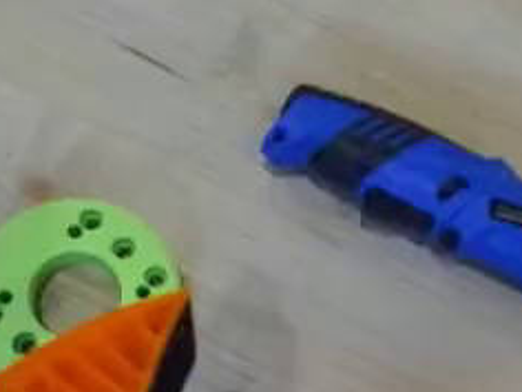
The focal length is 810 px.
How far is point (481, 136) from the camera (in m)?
0.43
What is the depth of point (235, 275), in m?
0.39
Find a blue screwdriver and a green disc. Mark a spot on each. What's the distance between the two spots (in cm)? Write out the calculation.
Blue screwdriver: at (439, 193), depth ≈ 37.4 cm
Green disc: at (65, 233), depth ≈ 35.3 cm
Difference in the image plane ≈ 16.6 cm
Depth difference = 37.4 - 35.3 = 2.1 cm
Distance = sqrt(difference in the image plane^2 + depth difference^2) = sqrt(16.6^2 + 2.1^2) = 16.7 cm
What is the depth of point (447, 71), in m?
0.44
